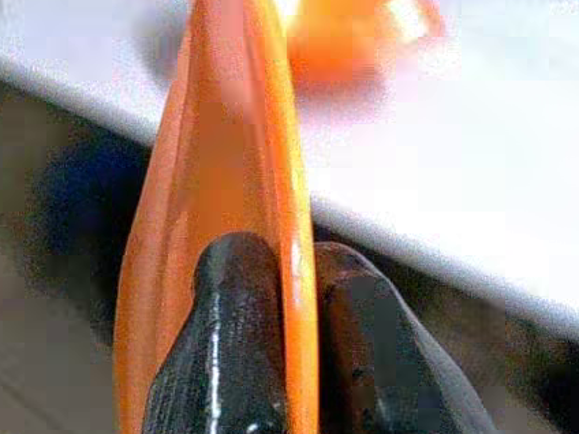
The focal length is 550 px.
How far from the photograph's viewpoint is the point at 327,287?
3.00 inches

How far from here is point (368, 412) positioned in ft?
0.20

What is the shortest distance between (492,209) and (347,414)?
0.912 ft

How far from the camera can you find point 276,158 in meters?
0.08

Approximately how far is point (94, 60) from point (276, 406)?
42.1 centimetres

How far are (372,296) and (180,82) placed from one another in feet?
0.37

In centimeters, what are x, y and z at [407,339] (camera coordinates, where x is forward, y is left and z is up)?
(6.7, -1.4, -1.5)

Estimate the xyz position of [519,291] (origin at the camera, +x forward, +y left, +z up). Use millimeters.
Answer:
(264, -106, -35)

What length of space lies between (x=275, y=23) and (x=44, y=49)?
407 millimetres

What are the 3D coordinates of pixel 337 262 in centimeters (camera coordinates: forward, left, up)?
(8.2, -0.7, -0.7)

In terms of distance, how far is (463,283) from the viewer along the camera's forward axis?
0.27 m

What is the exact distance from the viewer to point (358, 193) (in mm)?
316

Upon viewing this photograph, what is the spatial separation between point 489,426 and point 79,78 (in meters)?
0.40

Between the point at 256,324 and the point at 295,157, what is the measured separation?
2.4cm

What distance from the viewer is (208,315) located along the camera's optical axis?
69 millimetres

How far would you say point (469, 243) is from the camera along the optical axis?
29.0 cm

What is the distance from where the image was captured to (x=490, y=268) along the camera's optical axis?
0.905 feet

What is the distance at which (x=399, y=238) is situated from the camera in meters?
0.28
